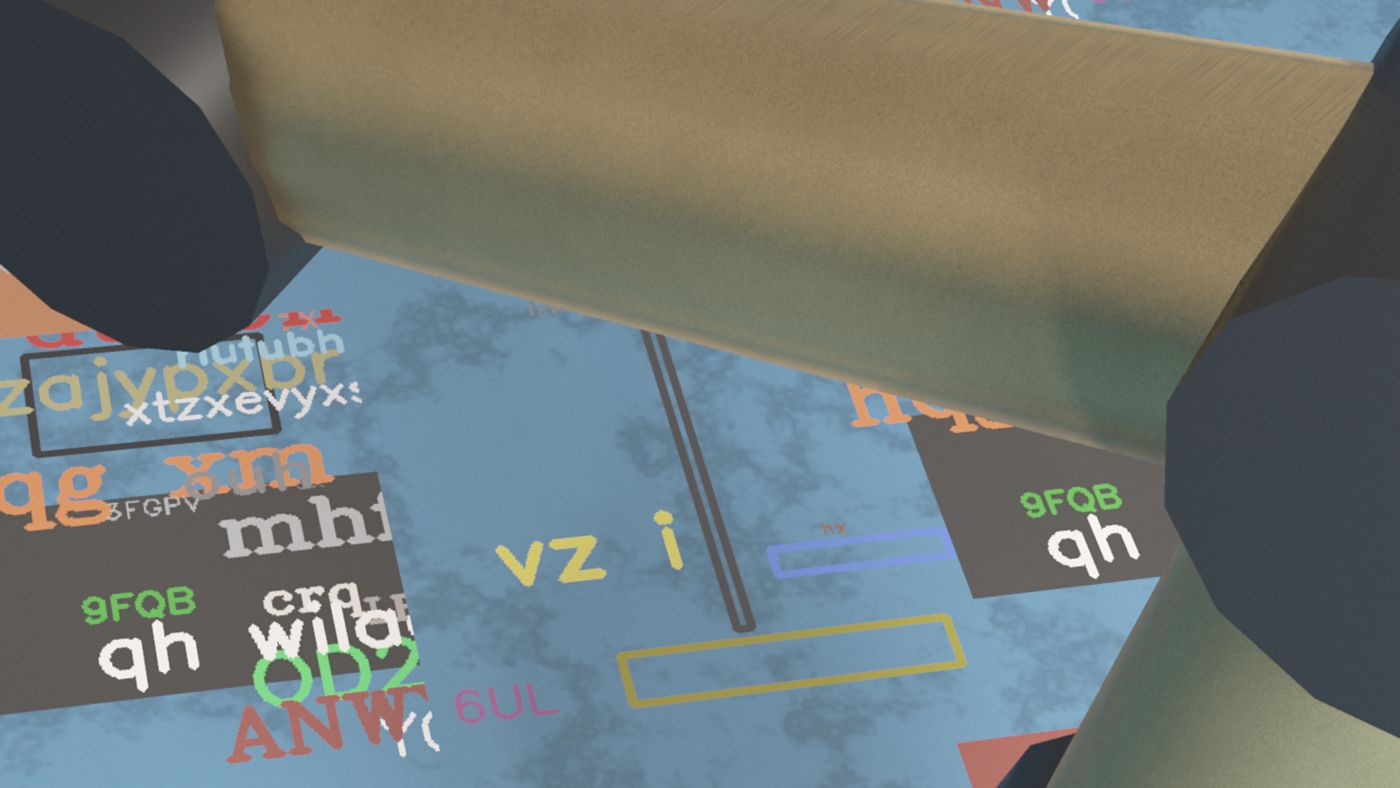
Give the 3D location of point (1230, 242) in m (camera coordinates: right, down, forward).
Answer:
(0.087, -0.025, 0.515)

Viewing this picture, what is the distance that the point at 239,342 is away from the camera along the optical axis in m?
1.018

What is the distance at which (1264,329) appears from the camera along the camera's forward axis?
1.552 feet

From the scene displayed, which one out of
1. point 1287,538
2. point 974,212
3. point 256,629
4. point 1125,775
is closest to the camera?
point 1287,538

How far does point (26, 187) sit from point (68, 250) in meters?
0.018

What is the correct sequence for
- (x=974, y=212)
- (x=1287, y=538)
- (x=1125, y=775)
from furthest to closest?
1. (x=1125, y=775)
2. (x=974, y=212)
3. (x=1287, y=538)

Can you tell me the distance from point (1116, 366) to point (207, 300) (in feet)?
0.865

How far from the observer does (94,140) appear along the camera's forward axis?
70.6 cm

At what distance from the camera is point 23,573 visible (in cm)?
94.4

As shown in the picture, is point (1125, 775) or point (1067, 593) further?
point (1067, 593)

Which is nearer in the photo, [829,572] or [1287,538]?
[1287,538]

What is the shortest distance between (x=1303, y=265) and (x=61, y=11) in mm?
317

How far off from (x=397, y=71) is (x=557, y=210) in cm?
5.4

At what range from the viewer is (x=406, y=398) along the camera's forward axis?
3.313 ft

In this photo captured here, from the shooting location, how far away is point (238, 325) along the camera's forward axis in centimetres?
72.3

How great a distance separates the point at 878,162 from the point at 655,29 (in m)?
0.070

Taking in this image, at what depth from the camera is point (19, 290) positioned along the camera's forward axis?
1.023 meters

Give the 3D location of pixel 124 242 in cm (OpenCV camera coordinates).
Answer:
(-13.3, -3.5, 72.4)

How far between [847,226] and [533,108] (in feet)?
0.283

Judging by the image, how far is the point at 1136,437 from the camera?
546mm

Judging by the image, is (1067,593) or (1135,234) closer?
(1135,234)

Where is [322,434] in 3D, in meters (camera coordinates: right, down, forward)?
(-0.120, 0.013, 0.995)

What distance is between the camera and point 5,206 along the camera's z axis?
0.737 meters
